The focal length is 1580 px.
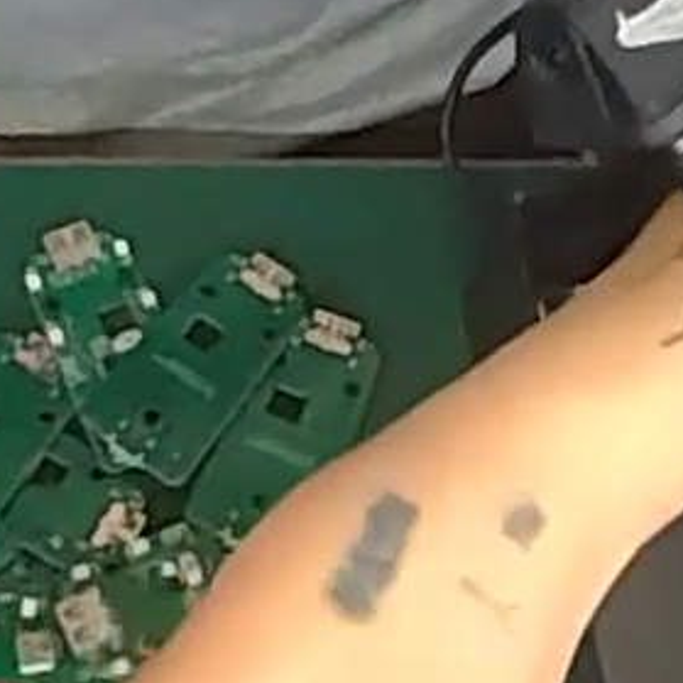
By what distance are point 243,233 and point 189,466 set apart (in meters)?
0.065

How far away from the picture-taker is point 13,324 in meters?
0.402

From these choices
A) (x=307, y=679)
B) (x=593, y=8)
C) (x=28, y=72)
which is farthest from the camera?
(x=28, y=72)

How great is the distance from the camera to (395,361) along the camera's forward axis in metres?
0.405

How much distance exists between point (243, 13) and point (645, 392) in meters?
0.216

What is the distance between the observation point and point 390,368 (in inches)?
15.93

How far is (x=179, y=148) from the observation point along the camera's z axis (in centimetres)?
50.3

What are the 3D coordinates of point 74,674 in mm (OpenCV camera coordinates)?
(-63, 78, 372)

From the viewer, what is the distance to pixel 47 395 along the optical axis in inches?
15.60

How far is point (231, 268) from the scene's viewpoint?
410 millimetres

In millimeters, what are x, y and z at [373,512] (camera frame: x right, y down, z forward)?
(5, 27, 248)

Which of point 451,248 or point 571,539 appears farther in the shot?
point 451,248

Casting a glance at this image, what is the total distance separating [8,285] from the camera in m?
0.405

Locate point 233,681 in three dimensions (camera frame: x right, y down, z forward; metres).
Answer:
(-0.016, 0.051, 0.241)

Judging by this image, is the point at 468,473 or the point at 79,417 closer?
the point at 468,473

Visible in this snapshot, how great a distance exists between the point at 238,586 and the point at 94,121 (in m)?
0.266

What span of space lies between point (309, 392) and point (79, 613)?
0.080m

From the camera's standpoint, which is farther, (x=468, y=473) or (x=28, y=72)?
(x=28, y=72)

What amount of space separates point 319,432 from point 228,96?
0.138 metres

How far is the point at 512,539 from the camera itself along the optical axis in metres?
0.251

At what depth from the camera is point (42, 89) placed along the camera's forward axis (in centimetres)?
45.3

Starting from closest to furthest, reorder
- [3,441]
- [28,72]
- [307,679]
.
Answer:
1. [307,679]
2. [3,441]
3. [28,72]

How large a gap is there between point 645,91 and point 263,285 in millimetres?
158
